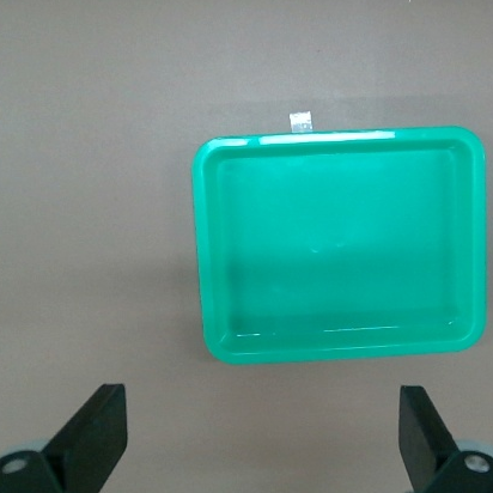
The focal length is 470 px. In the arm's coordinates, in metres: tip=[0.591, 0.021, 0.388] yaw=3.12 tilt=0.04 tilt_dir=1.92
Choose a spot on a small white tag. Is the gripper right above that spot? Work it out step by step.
Small white tag: at (298, 121)
Spot straight below the gripper: (280, 232)
Error right in the image ≈ 0.024 m
Error up in the image ≈ 0.130 m
Image right, in the arm's axes = (cos(yaw), sin(yaw)) = (cos(3.12), sin(3.12)) = (-1.000, 0.022)
Image up, in the arm's axes = (-sin(yaw), cos(yaw)) = (-0.022, -1.000)
Move = error right × image right + error up × image up = 0.024 × (-1.000, 0.022) + 0.130 × (-0.022, -1.000) = (-0.027, -0.129) m
New position = tip + move = (0.591, 0.021) + (-0.027, -0.129) = (0.564, -0.108) m
Distance to move = √((-0.027)² + (-0.129)²) = 0.132 m
Lined up (within 0.02 m)? 0.132 ≥ 0.02, so no
